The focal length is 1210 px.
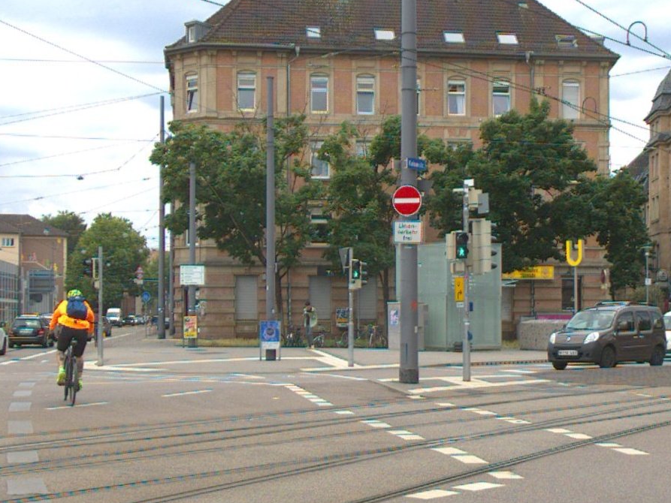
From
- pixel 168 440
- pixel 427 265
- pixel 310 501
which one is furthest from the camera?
pixel 427 265

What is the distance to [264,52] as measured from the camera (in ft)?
220

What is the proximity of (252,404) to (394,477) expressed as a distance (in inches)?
361

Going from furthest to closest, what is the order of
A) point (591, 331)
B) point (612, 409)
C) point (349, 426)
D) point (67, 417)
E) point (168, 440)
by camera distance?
point (591, 331) > point (612, 409) > point (67, 417) > point (349, 426) > point (168, 440)

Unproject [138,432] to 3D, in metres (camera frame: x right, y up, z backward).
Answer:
(-2.44, -2.14, -15.10)

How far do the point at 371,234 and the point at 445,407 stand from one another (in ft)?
135

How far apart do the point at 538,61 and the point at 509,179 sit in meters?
14.2

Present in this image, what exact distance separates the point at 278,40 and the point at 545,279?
19.7m

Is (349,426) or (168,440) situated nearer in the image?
(168,440)

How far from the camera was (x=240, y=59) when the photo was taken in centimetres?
6741

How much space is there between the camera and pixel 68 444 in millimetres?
13748

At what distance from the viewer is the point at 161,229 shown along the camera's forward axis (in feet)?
222

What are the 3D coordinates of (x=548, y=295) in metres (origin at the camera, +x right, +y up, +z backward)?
(12.08, -2.37, -68.49)

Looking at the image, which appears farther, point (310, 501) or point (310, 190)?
point (310, 190)

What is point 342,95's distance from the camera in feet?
223

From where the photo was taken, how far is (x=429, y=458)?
11.8 m

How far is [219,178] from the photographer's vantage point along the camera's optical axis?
183 feet

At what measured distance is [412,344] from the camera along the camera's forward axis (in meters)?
47.6

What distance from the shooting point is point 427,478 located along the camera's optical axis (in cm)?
1049

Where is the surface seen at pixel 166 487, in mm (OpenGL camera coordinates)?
(-1398, -1865, -10053)

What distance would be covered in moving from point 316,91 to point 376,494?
59507 mm

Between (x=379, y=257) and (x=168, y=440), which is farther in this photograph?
(x=379, y=257)

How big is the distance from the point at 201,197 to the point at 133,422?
151 ft
